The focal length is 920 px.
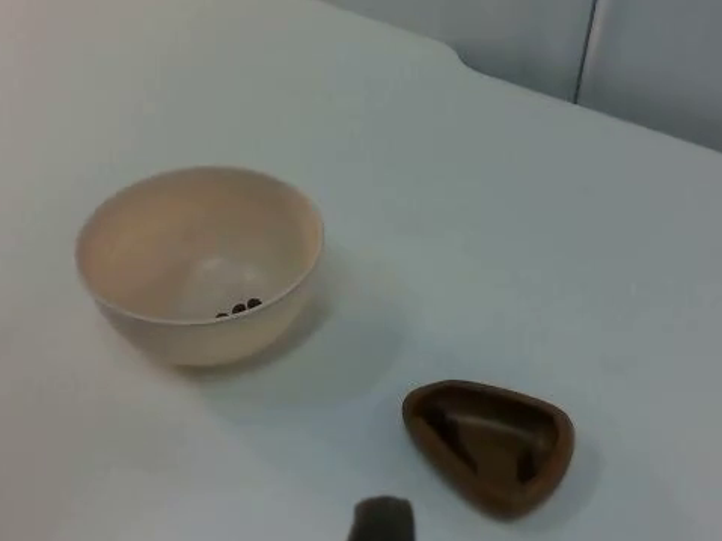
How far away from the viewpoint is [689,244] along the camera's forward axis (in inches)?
25.29

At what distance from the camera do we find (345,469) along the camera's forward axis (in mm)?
494

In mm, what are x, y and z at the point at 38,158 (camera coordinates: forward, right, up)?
(711, -247, 85)

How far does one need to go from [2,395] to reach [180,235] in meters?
0.15

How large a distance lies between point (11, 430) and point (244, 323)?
0.15 m

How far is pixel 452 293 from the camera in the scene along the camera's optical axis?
1.976 ft

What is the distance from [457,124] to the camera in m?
0.76

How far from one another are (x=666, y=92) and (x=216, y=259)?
410 mm

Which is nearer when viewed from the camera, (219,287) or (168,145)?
(219,287)

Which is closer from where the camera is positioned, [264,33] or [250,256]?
[250,256]

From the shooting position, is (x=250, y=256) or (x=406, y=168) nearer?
(x=250, y=256)

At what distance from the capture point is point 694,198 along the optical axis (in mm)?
684

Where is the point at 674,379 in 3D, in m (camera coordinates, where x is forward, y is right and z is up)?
(0.546, 0.186, -0.065)

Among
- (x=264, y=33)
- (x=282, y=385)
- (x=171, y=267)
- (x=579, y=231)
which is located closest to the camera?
(x=282, y=385)

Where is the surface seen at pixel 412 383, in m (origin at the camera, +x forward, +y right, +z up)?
(0.541, 0.030, -0.067)

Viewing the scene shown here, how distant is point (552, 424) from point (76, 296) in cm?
31.2

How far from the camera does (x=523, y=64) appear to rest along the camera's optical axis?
83.9cm

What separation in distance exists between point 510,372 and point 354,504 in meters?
0.13

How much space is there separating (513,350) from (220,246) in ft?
0.67

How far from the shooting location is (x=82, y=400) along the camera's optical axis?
20.86 inches

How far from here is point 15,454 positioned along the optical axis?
50.0 cm

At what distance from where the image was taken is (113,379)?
1.779ft

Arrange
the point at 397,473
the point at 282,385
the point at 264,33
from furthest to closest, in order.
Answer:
1. the point at 264,33
2. the point at 282,385
3. the point at 397,473
